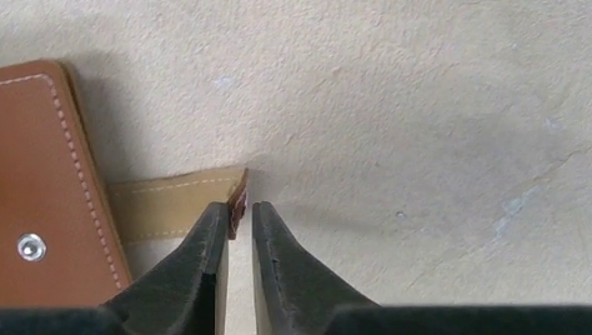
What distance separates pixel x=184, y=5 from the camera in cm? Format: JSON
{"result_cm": 15.1}
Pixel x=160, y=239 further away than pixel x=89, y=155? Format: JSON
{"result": true}
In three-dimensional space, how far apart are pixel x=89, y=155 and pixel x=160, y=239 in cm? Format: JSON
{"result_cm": 4.1}
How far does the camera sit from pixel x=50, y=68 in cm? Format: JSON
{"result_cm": 13.4}
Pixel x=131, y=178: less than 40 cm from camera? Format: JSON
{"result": true}
